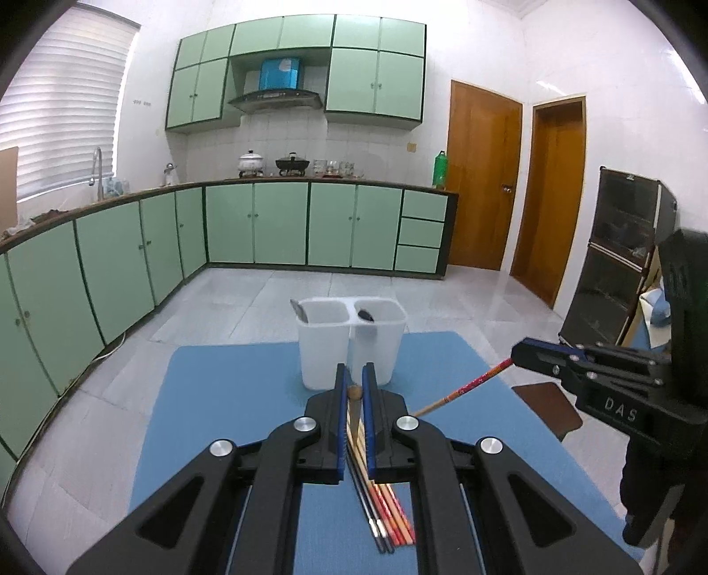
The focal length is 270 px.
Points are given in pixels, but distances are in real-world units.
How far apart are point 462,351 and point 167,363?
1242 millimetres

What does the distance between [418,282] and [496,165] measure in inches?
59.70

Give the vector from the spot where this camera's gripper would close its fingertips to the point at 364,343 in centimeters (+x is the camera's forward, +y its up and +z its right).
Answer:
(22.4, -2.3, 1.5)

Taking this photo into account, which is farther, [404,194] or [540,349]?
[404,194]

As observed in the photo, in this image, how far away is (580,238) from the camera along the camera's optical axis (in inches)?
59.89

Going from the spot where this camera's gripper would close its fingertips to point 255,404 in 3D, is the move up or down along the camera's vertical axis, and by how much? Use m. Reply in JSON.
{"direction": "down", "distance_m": 0.113}

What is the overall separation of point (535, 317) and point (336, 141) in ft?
7.450

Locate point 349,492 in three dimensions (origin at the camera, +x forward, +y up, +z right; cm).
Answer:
(24.3, -21.1, -0.4)

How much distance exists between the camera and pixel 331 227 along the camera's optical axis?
81.24 inches

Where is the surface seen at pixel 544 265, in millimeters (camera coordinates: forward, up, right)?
(2151, 335, 1864)

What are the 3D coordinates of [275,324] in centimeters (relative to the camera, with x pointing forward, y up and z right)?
(145.2, -13.7, -42.9)

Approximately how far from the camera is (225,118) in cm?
176.1

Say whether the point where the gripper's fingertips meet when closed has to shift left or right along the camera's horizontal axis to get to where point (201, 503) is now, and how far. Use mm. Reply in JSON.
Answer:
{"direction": "left", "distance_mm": 35}

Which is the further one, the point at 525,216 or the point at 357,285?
the point at 525,216

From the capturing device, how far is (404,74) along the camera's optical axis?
1551 millimetres

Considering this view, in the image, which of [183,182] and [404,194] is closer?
[404,194]

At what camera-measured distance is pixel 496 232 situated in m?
2.531

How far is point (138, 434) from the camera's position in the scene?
0.672 meters

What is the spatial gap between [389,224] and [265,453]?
2103mm

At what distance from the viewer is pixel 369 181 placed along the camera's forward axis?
6.300ft

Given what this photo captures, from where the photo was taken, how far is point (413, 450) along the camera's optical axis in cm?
7.0

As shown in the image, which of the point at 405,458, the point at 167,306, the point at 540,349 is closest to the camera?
the point at 405,458

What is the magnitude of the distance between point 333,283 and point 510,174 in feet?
7.021

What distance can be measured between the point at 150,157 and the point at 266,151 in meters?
1.121

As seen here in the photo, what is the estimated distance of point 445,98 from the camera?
193.5 centimetres

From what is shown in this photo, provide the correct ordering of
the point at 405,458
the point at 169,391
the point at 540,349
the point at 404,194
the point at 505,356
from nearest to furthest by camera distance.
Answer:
the point at 405,458 < the point at 540,349 < the point at 169,391 < the point at 505,356 < the point at 404,194

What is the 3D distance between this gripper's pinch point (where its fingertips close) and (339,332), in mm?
208
